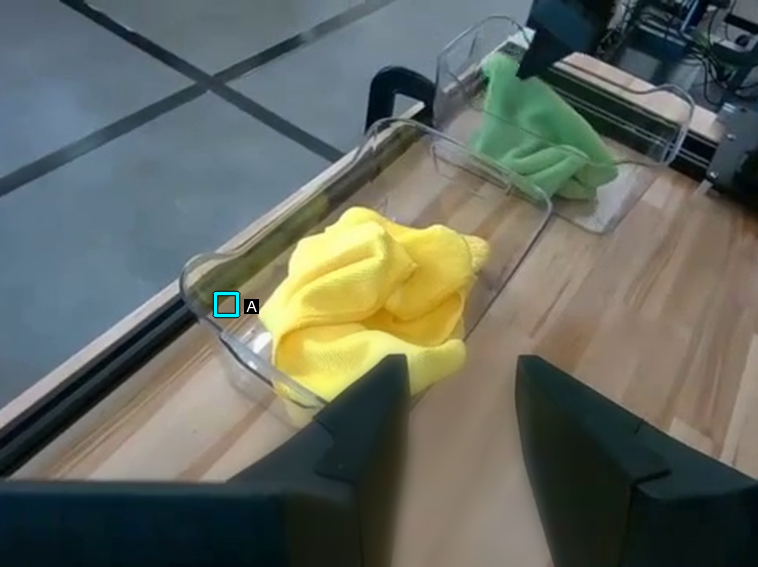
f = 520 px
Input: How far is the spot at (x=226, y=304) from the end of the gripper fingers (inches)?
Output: 14.6 inches from the fingertips.
